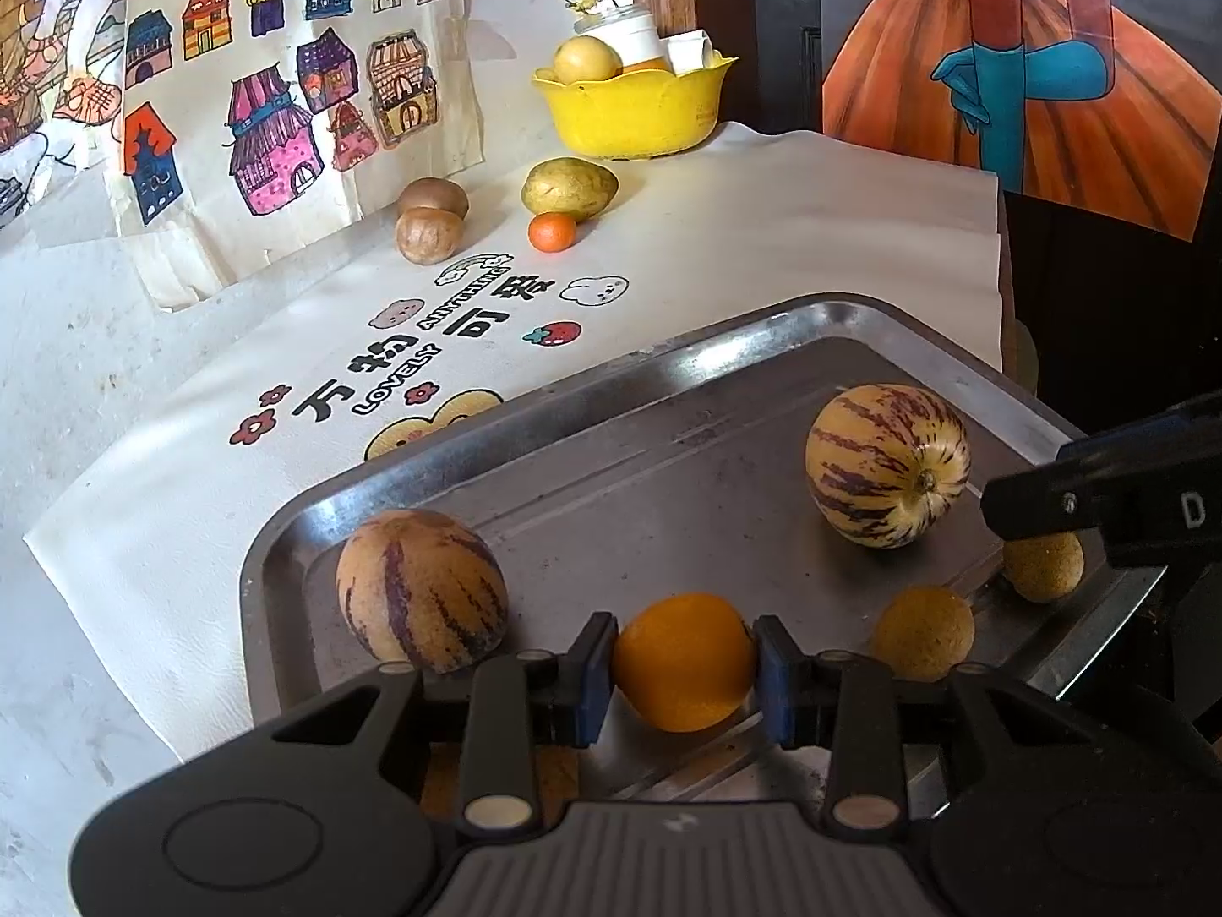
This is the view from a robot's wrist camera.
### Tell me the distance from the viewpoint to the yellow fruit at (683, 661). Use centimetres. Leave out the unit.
13.0

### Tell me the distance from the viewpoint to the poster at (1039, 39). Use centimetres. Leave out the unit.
58.6

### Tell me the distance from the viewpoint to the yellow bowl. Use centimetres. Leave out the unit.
52.3

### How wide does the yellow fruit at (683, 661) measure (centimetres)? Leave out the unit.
3.1

